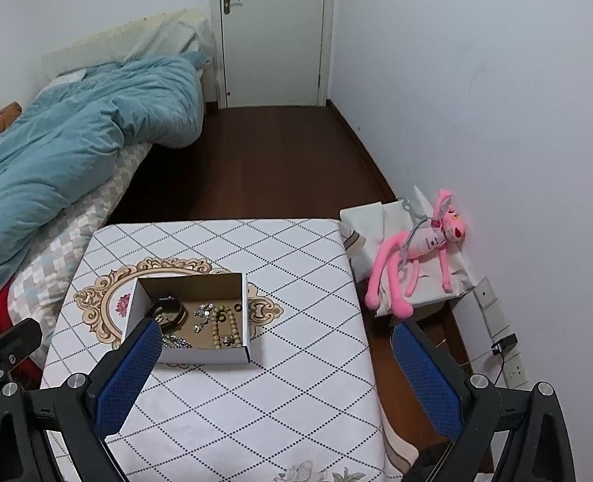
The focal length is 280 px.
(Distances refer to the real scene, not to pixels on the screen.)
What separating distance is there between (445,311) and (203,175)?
1.352 meters

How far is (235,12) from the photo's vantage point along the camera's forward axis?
1.512 m

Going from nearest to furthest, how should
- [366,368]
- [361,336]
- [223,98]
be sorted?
[366,368] → [361,336] → [223,98]

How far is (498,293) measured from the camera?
0.622 metres

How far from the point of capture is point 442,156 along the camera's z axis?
842mm

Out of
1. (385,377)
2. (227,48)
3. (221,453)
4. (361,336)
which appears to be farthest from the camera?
(227,48)

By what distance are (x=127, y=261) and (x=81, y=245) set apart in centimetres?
16.7

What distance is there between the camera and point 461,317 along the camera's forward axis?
0.799 meters

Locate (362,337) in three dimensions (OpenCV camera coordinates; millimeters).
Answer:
(108, 155, 420)

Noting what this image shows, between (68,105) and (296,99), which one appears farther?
(296,99)

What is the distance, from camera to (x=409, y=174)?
110.7 cm

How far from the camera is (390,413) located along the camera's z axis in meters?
0.707

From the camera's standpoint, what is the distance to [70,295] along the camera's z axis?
1.348 feet

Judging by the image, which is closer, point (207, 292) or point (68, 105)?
point (207, 292)

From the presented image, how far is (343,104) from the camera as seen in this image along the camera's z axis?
1.885m

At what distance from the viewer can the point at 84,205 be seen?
1.854ft

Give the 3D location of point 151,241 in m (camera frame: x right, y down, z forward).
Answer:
(-0.303, 0.002, 0.526)

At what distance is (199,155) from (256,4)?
4.202ft

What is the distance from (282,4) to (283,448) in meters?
2.393

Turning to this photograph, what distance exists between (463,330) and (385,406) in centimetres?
36.2

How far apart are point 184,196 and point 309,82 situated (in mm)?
1500

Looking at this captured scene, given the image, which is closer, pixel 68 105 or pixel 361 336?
pixel 361 336

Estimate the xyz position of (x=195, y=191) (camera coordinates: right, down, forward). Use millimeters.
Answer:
(-518, -256, 1347)
